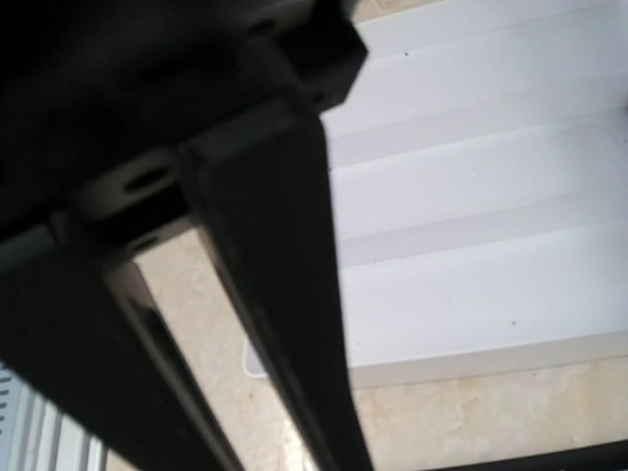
Q: Estimate how far from the lens the spot at (180, 253) is. No need to be exact.
A: 43 cm
Q: Which of the spot at (357, 402) or the spot at (372, 175) is the shorter distance from the camera?
A: the spot at (357, 402)
Q: What's the range from the camera to the spot at (217, 31)? No need to be exact.
A: 8 cm
